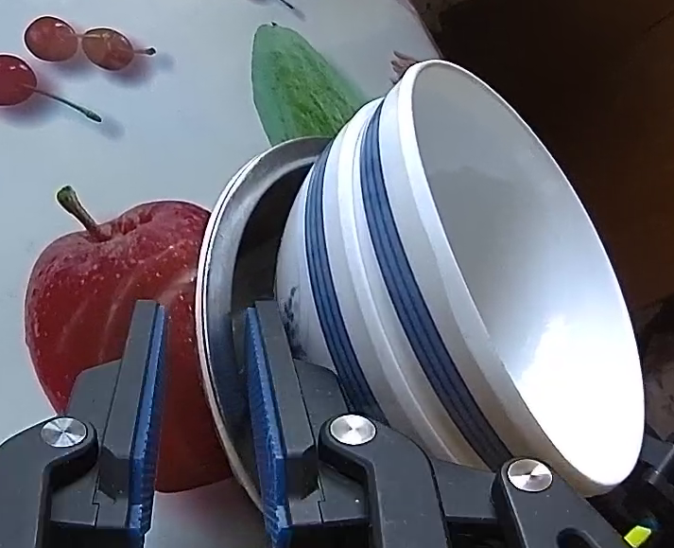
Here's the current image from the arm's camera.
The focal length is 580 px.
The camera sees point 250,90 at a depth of 0.215 m.
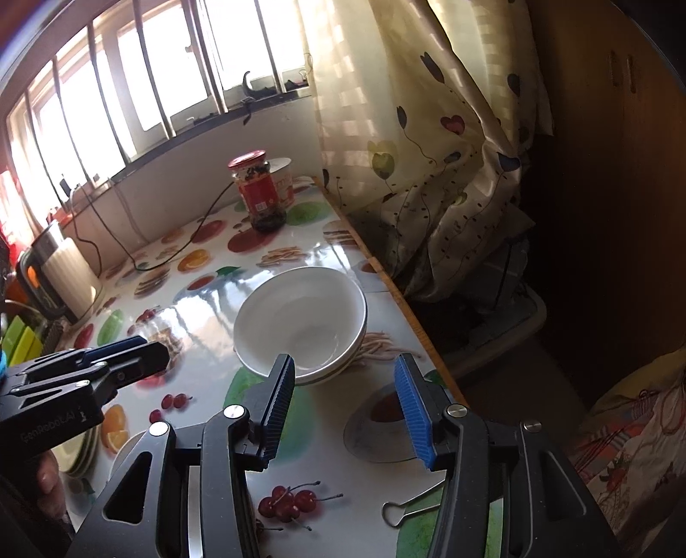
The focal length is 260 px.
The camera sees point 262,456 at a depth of 0.063 m.
